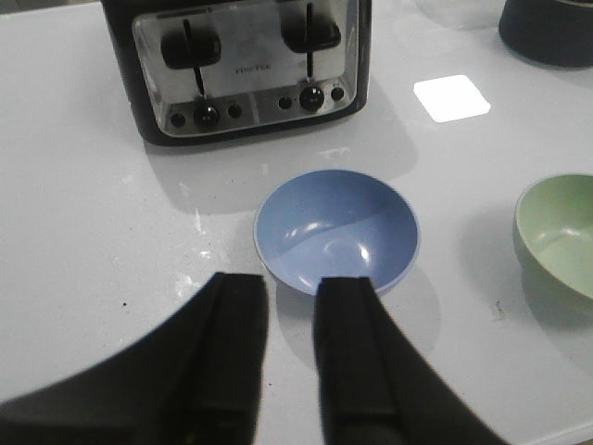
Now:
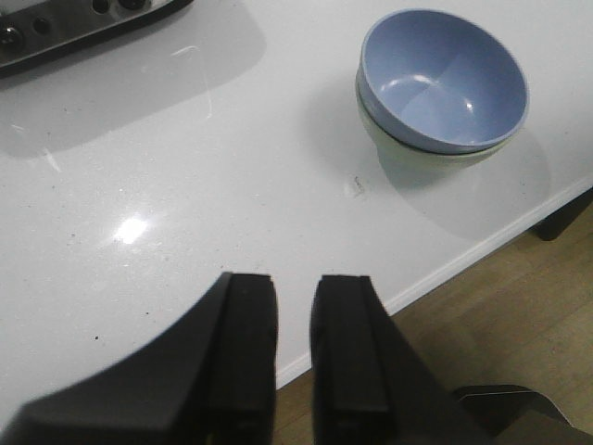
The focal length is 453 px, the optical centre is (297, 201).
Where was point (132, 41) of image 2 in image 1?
[298, 135]
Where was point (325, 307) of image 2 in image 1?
on the gripper
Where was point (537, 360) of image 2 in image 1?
out of view
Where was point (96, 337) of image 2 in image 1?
hidden
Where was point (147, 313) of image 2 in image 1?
[270, 385]
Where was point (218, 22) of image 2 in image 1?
[375, 132]
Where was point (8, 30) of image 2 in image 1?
[209, 109]
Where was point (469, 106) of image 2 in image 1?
out of view
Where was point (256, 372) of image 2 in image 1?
on the gripper
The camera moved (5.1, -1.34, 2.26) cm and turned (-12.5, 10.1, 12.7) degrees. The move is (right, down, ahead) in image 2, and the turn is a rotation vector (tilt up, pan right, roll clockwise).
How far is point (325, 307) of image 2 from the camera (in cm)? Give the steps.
In image 1: it moves with the camera, so can't triangulate
Estimated depth: about 10.0 cm
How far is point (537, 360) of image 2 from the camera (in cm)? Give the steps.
In image 1: out of view, so can't triangulate
Estimated depth: about 108.9 cm
